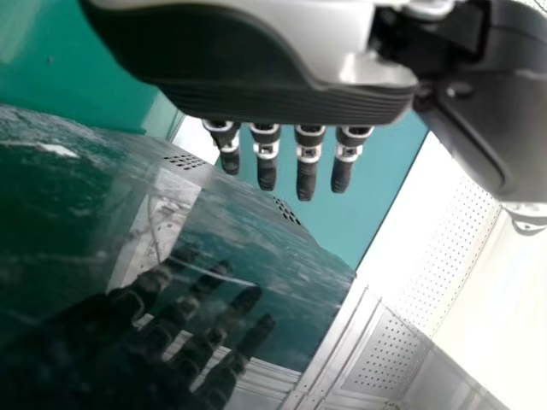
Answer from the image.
[request] Give an estimate of the distance between the surface at column 468, row 319 and the surface at column 323, row 272. Roughly is fine. Write numbers in words.
[reply] Seven hundred eighteen millimetres
[request] Give an estimate of the distance between the surface at column 77, row 21 and the surface at column 135, row 299. Roughly is fine. Write numbers in words.
[reply] Two hundred thirty-four millimetres
[request] Give an estimate of the distance between the surface at column 399, row 272 and the surface at column 256, row 336. Roughly is fine. Write numbers in words.
[reply] Seven hundred twenty-six millimetres
[request] Estimate the camera's range to the surface at column 468, row 319. Roughly is fine. Write numbers in words.
[reply] Seven hundred ten millimetres
